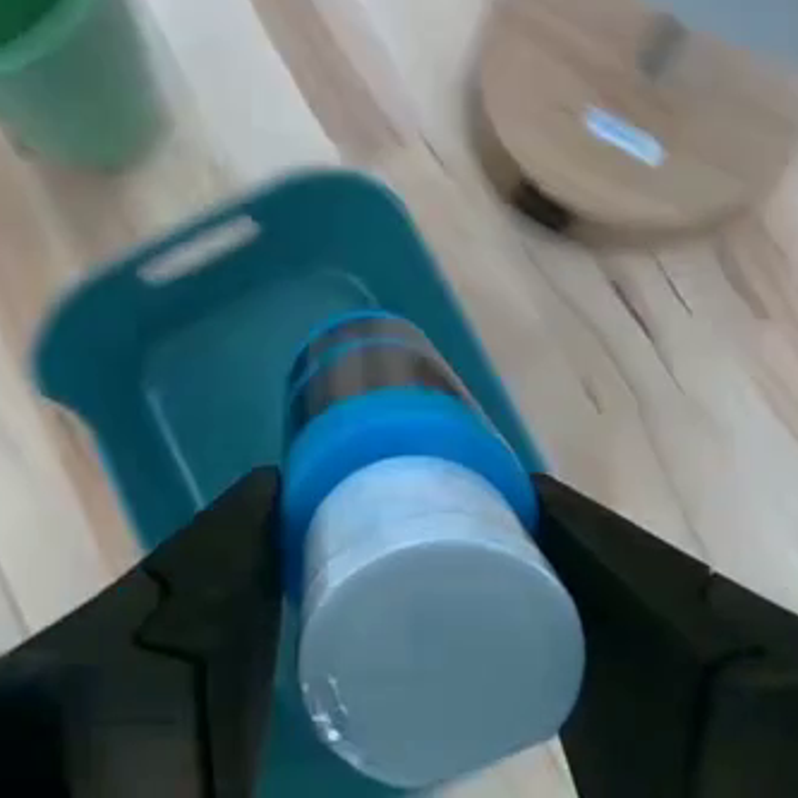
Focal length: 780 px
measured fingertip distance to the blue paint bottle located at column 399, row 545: 1.6in
